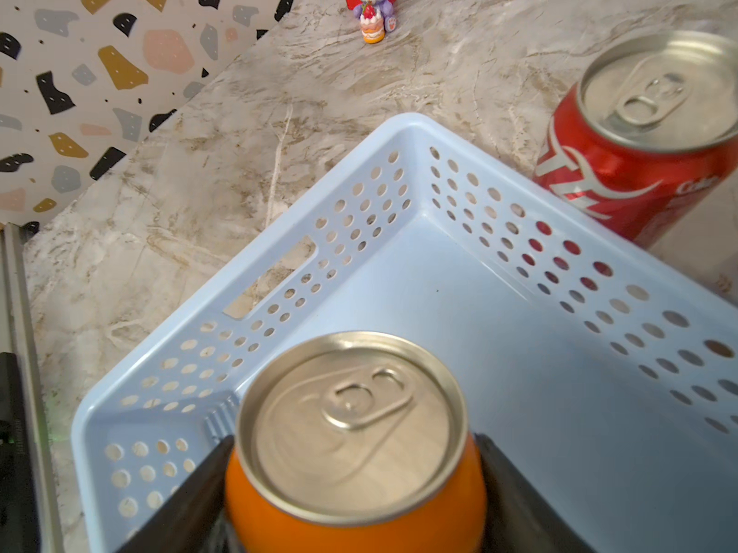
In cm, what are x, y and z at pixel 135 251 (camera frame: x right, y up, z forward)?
(-25.4, 2.5, 32.6)

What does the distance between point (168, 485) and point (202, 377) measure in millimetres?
56

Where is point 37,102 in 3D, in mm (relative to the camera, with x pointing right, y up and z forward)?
(-410, 201, 366)

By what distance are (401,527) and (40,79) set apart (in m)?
0.57

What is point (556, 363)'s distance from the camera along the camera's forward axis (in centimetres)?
19.0

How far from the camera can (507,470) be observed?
0.08 meters

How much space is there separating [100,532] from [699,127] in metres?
0.28

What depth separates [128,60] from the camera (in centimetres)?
39.8

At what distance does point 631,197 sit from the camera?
123mm

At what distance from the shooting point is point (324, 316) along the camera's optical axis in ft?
0.78

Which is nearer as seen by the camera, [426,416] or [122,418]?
[426,416]

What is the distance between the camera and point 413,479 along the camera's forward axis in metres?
0.06

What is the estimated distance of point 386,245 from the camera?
247 millimetres

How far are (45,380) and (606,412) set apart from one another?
1.509 feet

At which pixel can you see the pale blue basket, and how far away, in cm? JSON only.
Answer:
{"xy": [353, 215], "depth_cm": 20.3}

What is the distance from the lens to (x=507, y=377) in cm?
19.3
